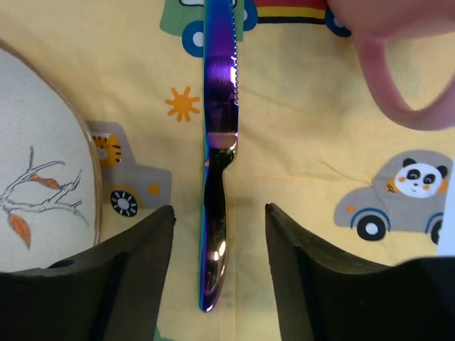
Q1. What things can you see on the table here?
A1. A knife, a pink mug, a plate and a patterned cloth

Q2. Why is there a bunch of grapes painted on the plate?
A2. The plate doesn't show grapes; it's decorated with a branch and a few leaves.

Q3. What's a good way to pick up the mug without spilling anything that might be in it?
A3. Grip it firmly by the handle and keep it upright as you lift.

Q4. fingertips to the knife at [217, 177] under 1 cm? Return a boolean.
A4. false

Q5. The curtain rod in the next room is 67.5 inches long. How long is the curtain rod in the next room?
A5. The curtain rod is 67.5 inches long.

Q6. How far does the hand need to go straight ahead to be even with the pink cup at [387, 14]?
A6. roughly 3.6 cm

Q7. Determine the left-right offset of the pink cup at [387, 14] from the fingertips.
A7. right 6.8 cm

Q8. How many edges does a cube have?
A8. Twelve edges

